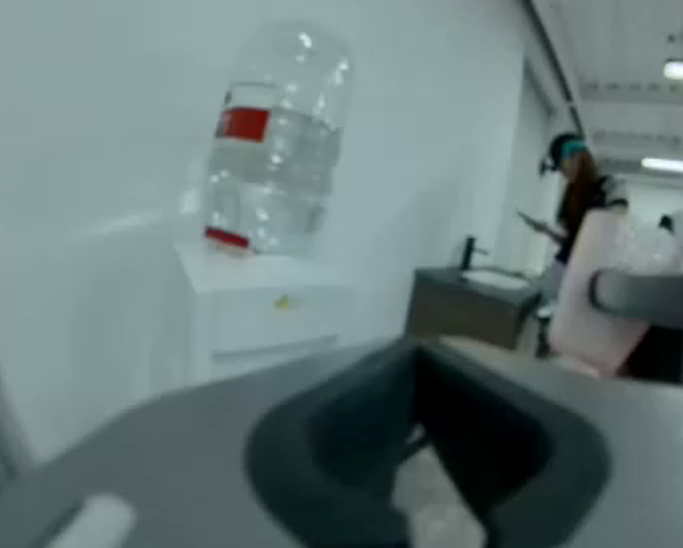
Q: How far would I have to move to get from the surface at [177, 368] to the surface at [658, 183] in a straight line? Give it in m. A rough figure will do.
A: I get 5.1 metres.
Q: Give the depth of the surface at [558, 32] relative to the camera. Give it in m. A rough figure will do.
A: I'd estimate 1.3 metres.
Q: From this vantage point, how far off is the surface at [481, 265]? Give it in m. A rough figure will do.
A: Somewhere near 1.6 metres.
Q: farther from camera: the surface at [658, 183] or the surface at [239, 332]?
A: The surface at [658, 183] is the farther one.
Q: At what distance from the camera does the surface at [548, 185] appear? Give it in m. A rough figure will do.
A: Roughly 2.3 metres.
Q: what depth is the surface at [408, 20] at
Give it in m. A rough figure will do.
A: It's about 0.9 metres away.
